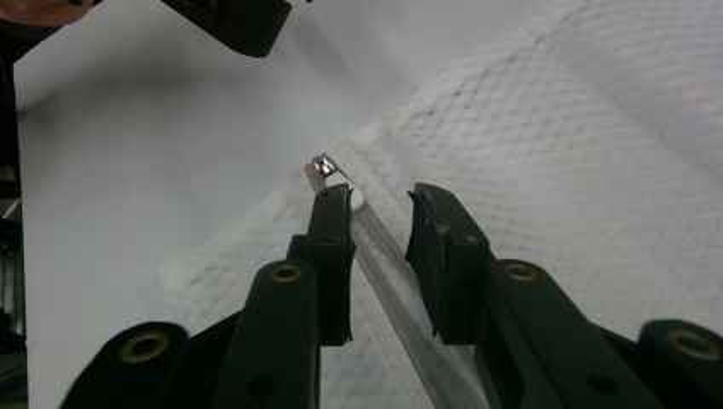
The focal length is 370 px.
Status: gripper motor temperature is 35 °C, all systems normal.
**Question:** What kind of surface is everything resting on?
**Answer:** Things are resting on a plain, smooth, whitish-grey surface.

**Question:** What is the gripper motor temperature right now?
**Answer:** The gripper motor temperature is 35 °C.

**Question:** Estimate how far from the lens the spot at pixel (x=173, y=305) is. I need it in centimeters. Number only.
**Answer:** 15.9

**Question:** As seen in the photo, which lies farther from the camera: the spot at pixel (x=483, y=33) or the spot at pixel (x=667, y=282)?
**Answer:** spot at pixel (x=483, y=33)

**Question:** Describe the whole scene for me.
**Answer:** A black two-jaw gripper is open over a white mesh fabric item with a zipper along it. The item lies on a plain, pale surface. Part of another dark device shows at the top, with what looks like a bit of skin in the top left corner.

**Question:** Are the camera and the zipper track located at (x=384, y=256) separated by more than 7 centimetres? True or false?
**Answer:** True.

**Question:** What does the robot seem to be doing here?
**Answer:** It seems to be reaching for the zipper on a white mesh item, perhaps to open or close it.

